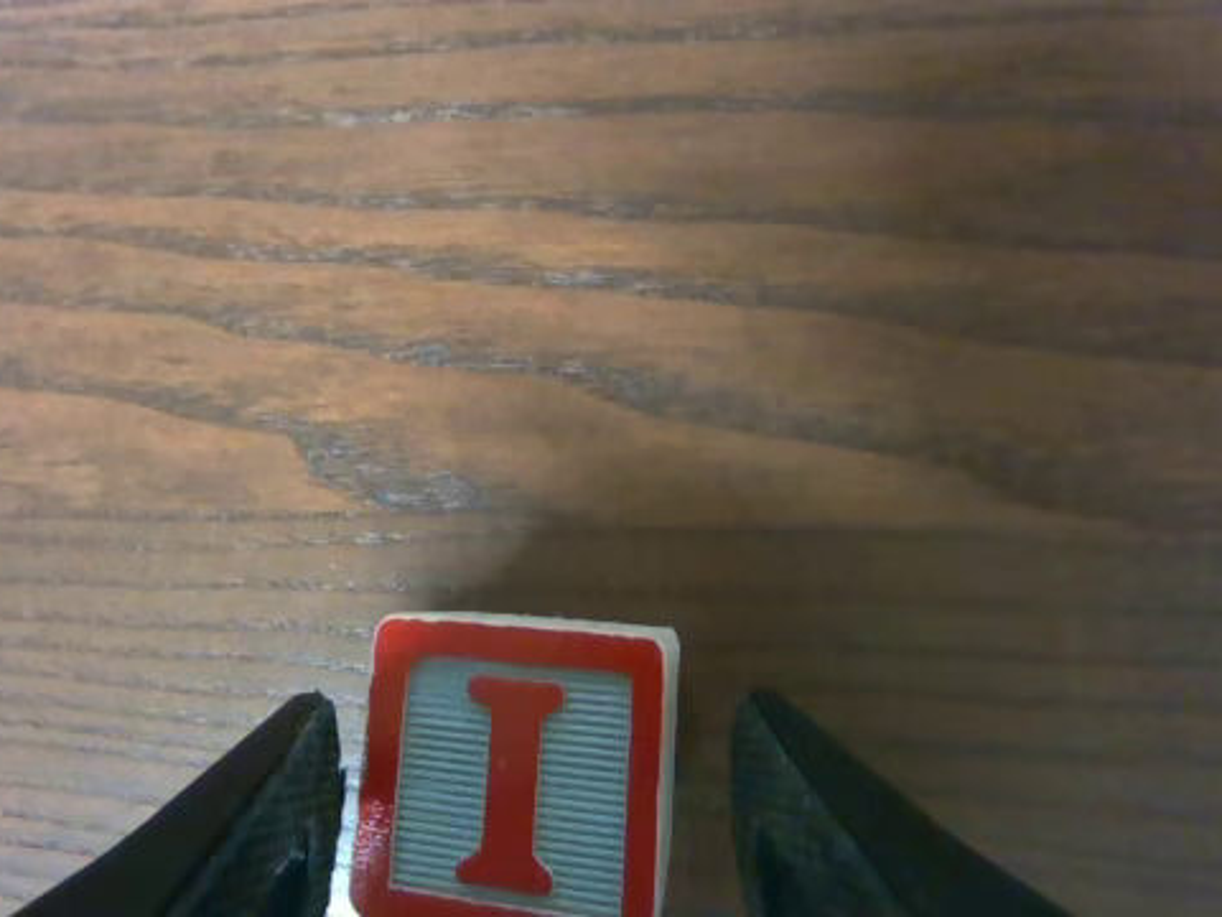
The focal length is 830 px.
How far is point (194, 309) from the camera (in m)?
0.133
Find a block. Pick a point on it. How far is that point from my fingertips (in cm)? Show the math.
Where the fingertips would meet: pixel (523, 758), depth ≈ 9.5 cm
Block: pixel (523, 704), depth ≈ 8.0 cm
Forward = object depth - fingertip depth = 8.0 - 9.5 = -1.5 cm
Right of the fingertips ≈ 0.0 cm
Down from the fingertips ≈ -1.1 cm
Straight-line distance = √(forward² + right² + down²) = √((-1.5)² + 0.0² + (-1.1)²) = 1.9 cm
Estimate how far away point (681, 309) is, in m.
0.116
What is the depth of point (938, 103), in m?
0.113
